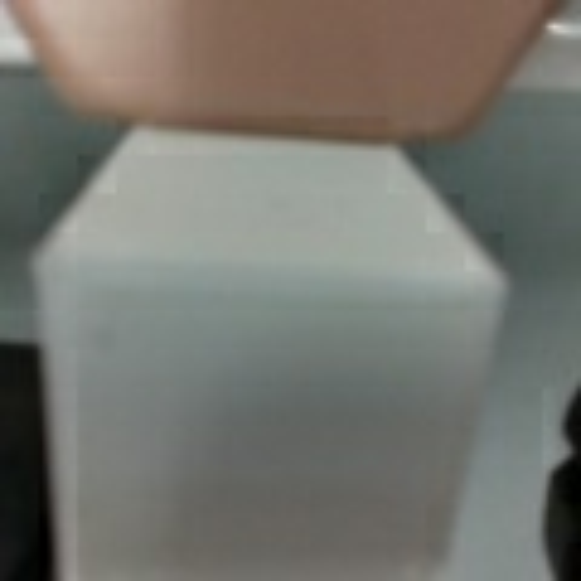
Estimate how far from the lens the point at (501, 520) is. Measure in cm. 13.5 cm
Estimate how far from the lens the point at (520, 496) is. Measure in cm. 13.4 cm
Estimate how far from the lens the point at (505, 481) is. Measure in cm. 13.4 cm
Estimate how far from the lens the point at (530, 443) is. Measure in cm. 13.3 cm
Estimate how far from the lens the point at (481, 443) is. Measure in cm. 13.2 cm
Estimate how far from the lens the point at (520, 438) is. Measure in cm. 13.2 cm
